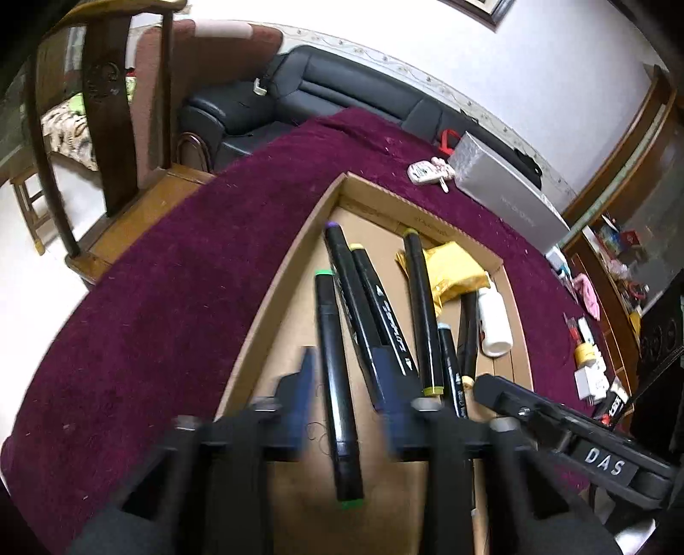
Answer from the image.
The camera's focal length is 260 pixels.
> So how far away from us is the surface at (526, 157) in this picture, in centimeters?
It's about 121.2 centimeters away.
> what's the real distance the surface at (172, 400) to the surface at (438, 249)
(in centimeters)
Looks like 22.7 centimeters.
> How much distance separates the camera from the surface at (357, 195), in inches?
9.2 inches.
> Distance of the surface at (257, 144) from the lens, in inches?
It's roughly 36.8 inches from the lens.
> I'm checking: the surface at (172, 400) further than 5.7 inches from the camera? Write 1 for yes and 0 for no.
0
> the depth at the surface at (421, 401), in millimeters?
I'd estimate 84 millimeters.
